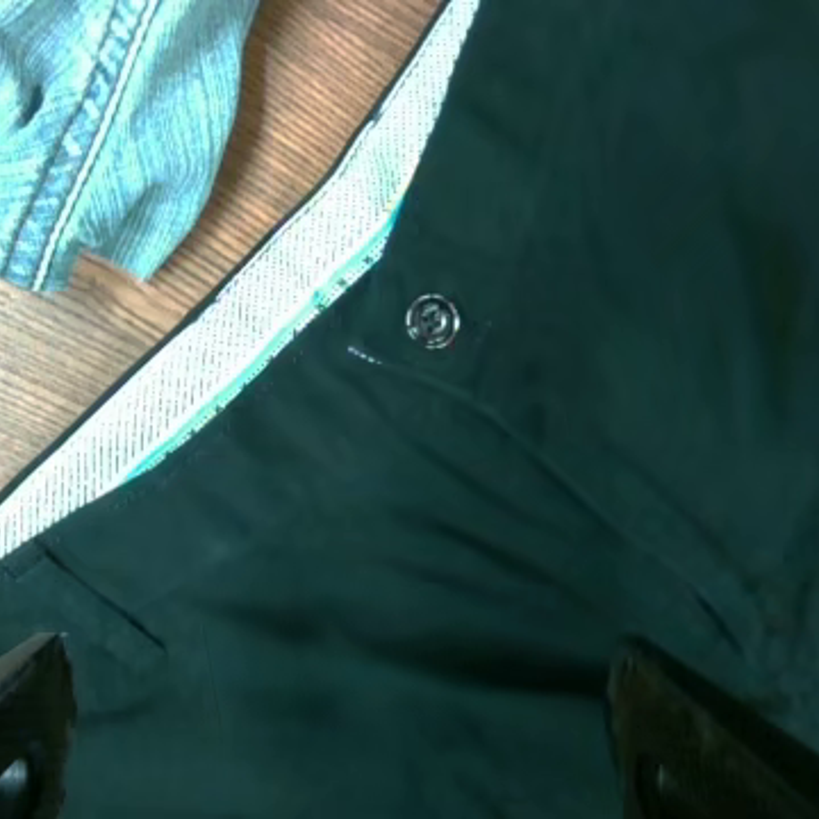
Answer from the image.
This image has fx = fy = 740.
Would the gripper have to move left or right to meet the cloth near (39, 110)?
Pretty sure it's left.
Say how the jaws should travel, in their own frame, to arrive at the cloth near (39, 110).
The gripper should go 0.065 metres to the left, 0.061 metres up and 0.099 metres forward.
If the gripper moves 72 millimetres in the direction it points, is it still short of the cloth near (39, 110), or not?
Yep
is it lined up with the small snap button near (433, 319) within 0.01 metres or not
Nope
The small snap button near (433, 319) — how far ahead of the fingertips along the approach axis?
The small snap button near (433, 319): 0.130 metres.
